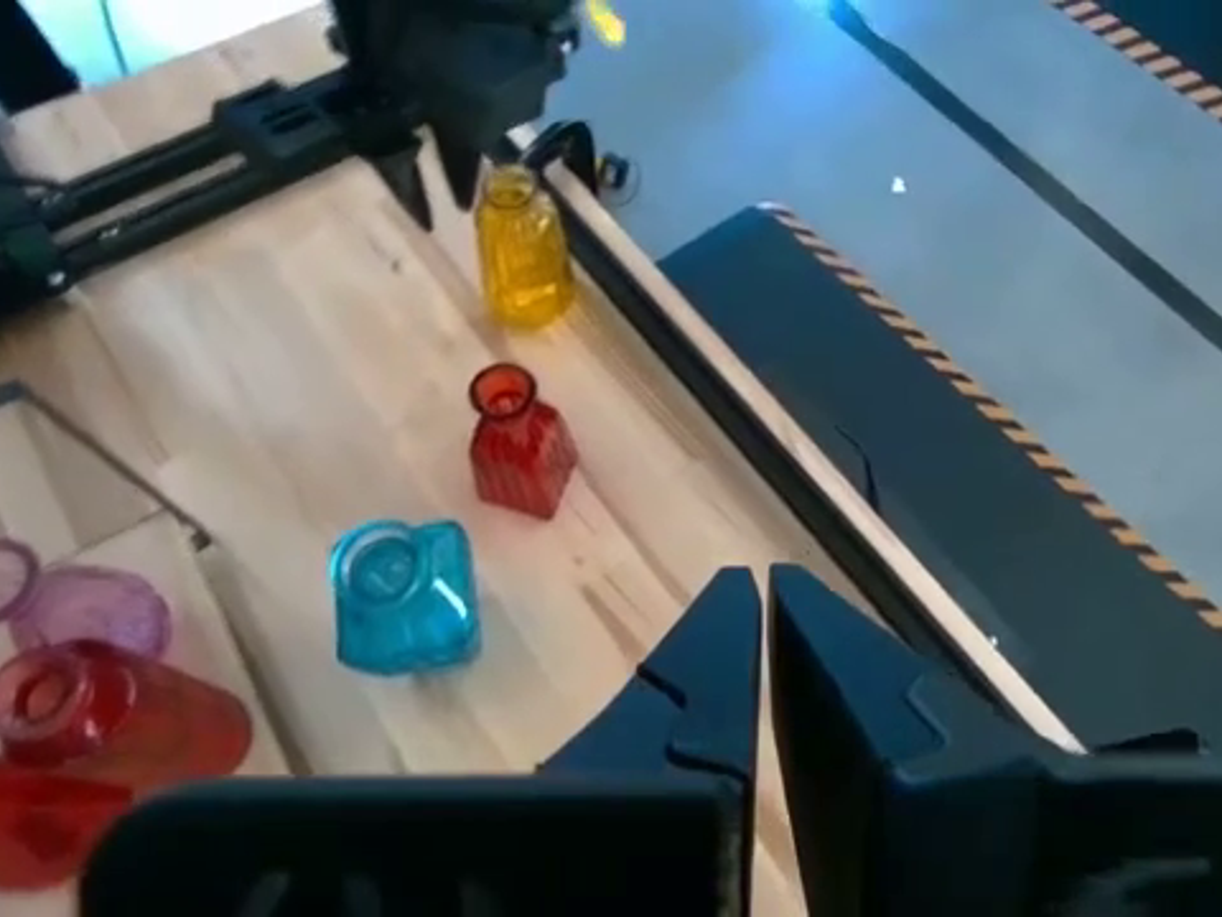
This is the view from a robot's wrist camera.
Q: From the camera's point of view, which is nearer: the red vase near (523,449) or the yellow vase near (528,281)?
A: In the comparison between the red vase near (523,449) and the yellow vase near (528,281), the closer to the camera is the red vase.
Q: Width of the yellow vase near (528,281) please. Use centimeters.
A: The breadth of the yellow vase near (528,281) is about 5 cm.
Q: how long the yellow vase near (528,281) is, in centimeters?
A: End to end, the yellow vase near (528,281) spans about 11 cm.
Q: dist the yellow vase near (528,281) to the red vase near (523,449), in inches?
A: As the crow flies, the yellow vase near (528,281) to the red vase near (523,449) is 6 in.
